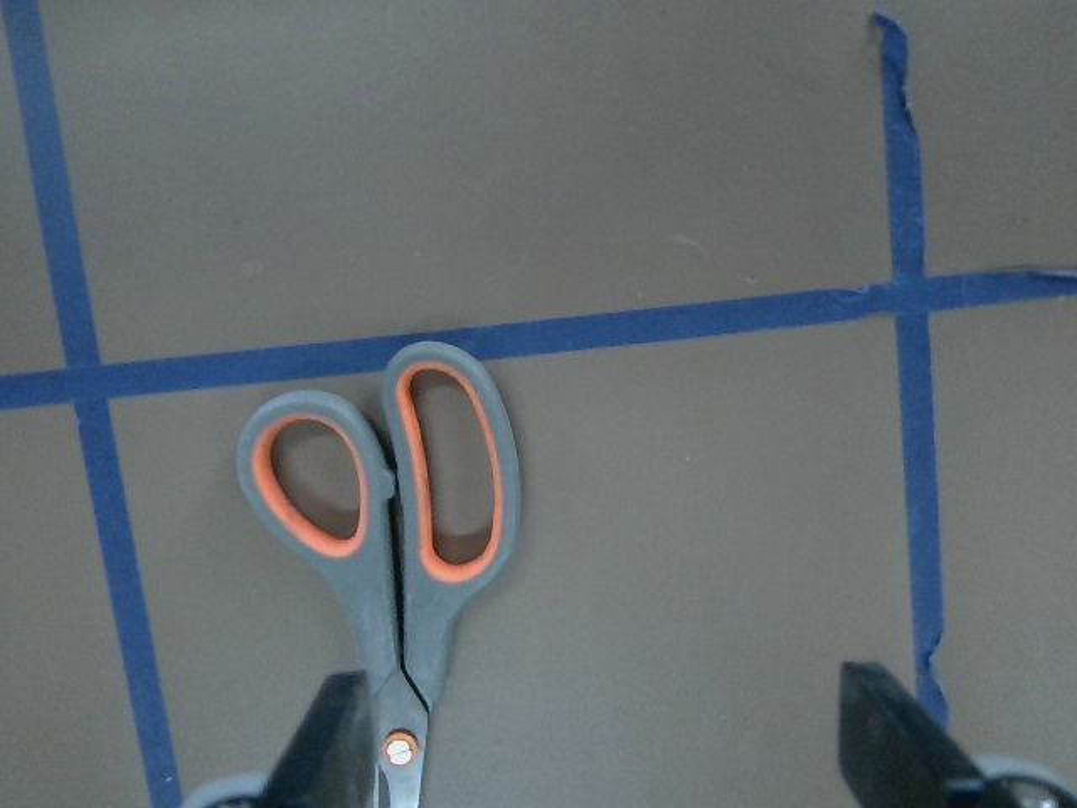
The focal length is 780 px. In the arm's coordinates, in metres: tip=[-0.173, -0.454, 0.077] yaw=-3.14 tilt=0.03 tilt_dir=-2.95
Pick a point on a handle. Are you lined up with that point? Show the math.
Handle: pixel (440, 588)
Spot straight below the gripper: (575, 573)
Error right in the image ~ -0.040 m
Error up in the image ~ 0.000 m
Image right, in the arm's axes = (cos(yaw), sin(yaw)) = (cos(-3.14), sin(-3.14)) = (-1.000, -0.002)
Image up, in the arm's axes = (-sin(yaw), cos(yaw)) = (0.002, -1.000)
Move = error right * image right + error up * image up = -0.040 * (-1.000, -0.002) + 0.000 * (0.002, -1.000) = (0.040, 0.000) m
Goal = tip + move = (-0.173, -0.454) + (0.040, 0.000) = (-0.133, -0.454) m
Length of the move = sqrt(0.040**2 + 0.000**2) = 0.040 m
Lined up (within 0.02 m)? 0.040 >= 0.02, so no
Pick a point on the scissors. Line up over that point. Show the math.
Scissors: pixel (401, 596)
Spot straight below the gripper: (575, 573)
Error right in the image ~ -0.052 m
Error up in the image ~ -0.004 m
Image right, in the arm's axes = (cos(yaw), sin(yaw)) = (cos(-3.14), sin(-3.14)) = (-1.000, -0.002)
Image up, in the arm's axes = (-sin(yaw), cos(yaw)) = (0.002, -1.000)
Move = error right * image right + error up * image up = -0.052 * (-1.000, -0.002) + (-0.004) * (0.002, -1.000) = (0.052, 0.004) m
Goal = tip + move = (-0.173, -0.454) + (0.052, 0.004) = (-0.121, -0.450) m
Length of the move = sqrt(0.052**2 + 0.004**2) = 0.052 m
Lined up before the move (within 0.02 m)? 0.052 >= 0.02, so no
